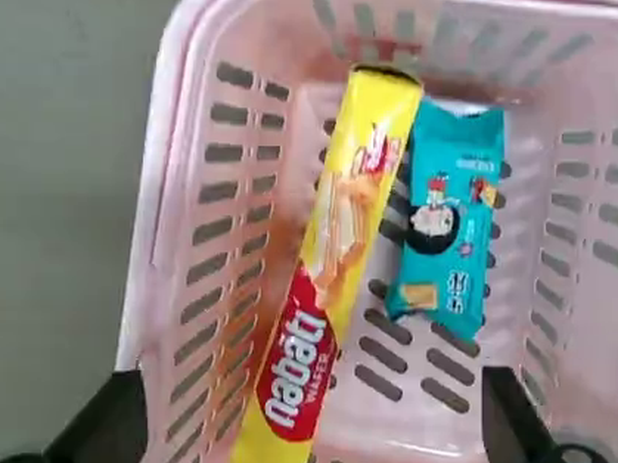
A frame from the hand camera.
Operator: If the teal packet at column 457, row 151 gets towed away from the middle of the image, which side goes first, right or left?
Robot: right
Operator: Sweeping your eyes across from the right edge, would the teal packet at column 457, row 151 be seen after or before the midpoint?
Robot: before
